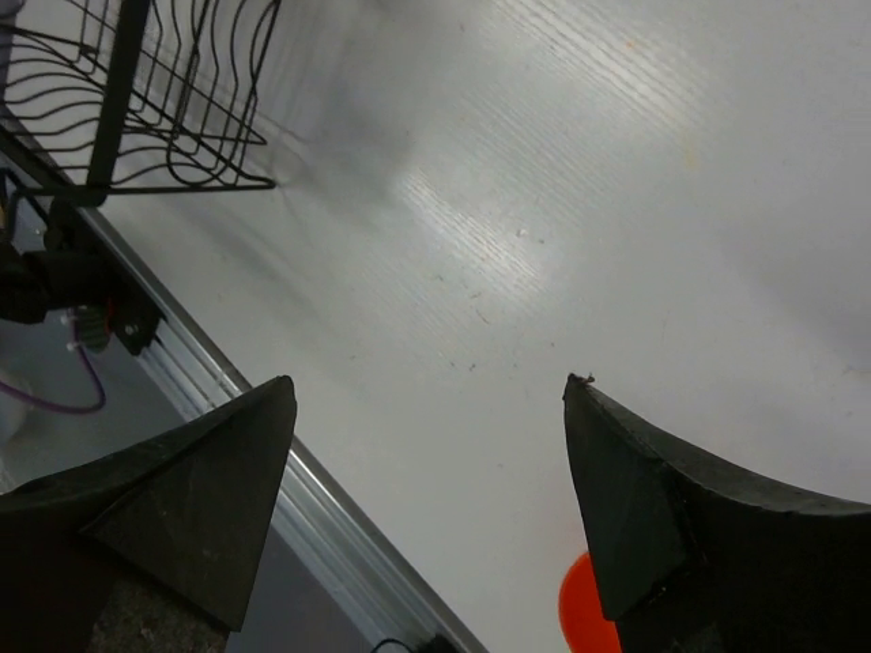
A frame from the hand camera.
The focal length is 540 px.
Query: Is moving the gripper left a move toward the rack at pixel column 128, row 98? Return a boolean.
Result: true
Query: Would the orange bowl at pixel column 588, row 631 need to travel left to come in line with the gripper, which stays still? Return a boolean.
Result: true
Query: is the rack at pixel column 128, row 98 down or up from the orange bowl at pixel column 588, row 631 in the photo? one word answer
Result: up
